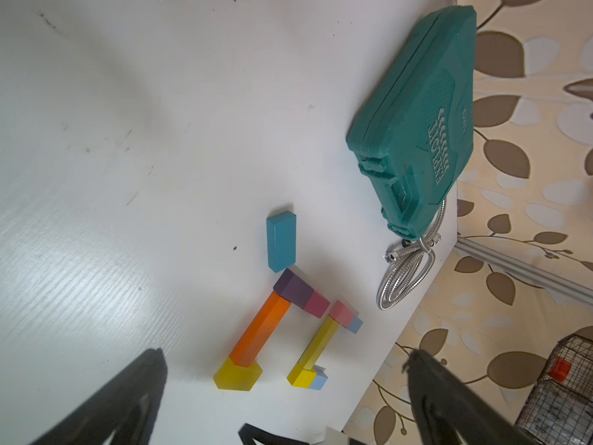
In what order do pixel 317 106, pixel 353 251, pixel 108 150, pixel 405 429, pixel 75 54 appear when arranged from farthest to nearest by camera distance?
1. pixel 405 429
2. pixel 353 251
3. pixel 317 106
4. pixel 108 150
5. pixel 75 54

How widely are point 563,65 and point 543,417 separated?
0.635 m

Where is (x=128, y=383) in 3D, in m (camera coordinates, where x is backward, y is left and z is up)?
(-0.072, 0.051, -0.045)

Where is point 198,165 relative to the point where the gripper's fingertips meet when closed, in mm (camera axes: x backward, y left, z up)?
(-93, 72, 91)

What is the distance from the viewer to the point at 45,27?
115mm

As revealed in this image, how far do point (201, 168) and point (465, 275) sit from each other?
0.949m

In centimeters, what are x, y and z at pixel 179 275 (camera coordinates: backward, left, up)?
(-21.1, 10.2, -4.3)

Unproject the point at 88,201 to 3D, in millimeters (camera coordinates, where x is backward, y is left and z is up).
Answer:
(-150, 131, 12)

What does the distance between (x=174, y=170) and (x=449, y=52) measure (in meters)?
0.296

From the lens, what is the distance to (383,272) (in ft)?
1.696

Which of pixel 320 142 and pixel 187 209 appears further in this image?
pixel 320 142

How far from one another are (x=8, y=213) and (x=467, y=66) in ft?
1.419

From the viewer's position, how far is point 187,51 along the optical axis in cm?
15.7

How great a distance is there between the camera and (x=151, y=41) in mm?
143

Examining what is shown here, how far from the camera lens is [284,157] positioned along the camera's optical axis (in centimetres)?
24.0

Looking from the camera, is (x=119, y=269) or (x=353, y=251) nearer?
(x=119, y=269)

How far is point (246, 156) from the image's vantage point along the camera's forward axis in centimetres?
21.3

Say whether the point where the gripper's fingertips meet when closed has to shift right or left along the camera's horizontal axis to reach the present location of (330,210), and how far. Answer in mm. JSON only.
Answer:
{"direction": "right", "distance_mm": 47}

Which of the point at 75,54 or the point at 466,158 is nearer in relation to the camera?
the point at 75,54

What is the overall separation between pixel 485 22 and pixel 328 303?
1.472 feet

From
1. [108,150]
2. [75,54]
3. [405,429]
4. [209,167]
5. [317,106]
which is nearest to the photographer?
[75,54]

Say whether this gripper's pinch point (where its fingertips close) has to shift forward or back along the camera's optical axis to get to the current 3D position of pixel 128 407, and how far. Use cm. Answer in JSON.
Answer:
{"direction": "back", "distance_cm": 2.4}

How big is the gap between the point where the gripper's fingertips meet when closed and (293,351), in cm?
32.6

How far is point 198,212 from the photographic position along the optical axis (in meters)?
0.202

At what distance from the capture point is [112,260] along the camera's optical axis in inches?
6.73

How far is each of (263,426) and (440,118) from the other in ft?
1.672

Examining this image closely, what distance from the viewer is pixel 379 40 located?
27.0cm
